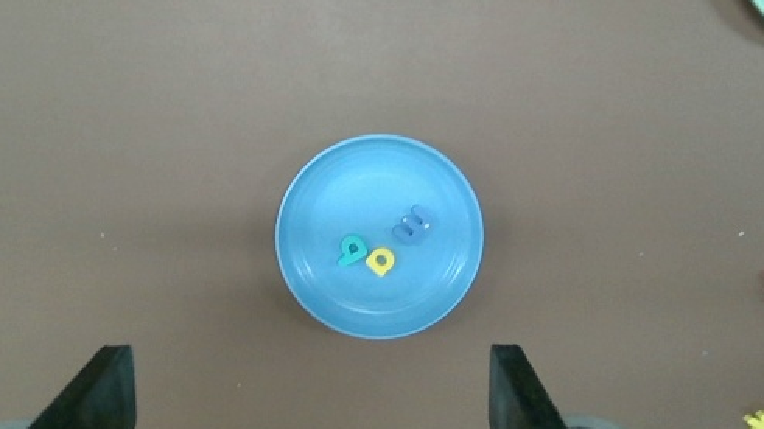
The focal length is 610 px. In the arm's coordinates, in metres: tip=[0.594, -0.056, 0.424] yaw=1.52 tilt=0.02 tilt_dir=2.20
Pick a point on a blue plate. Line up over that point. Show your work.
Blue plate: pixel (386, 195)
Where the gripper would land: (336, 162)
Error right in the picture ≈ 0.049 m
Error up in the picture ≈ -0.034 m
Picture right, in the arm's axes = (cos(yaw), sin(yaw)) = (cos(1.52), sin(1.52)) = (0.051, 0.999)
Picture up, in the arm's axes = (-sin(yaw), cos(yaw)) = (-0.999, 0.051)
Move = error right · picture right + error up · picture up = 0.049 · (0.051, 0.999) + (-0.034) · (-0.999, 0.051) = (0.036, 0.047) m
Goal = tip + move = (0.594, -0.056) + (0.036, 0.047) = (0.630, -0.009) m
Distance to move = √(0.036² + 0.047²) = 0.059 m
Already lined up (within 0.02 m)? 0.059 ≥ 0.02, so no
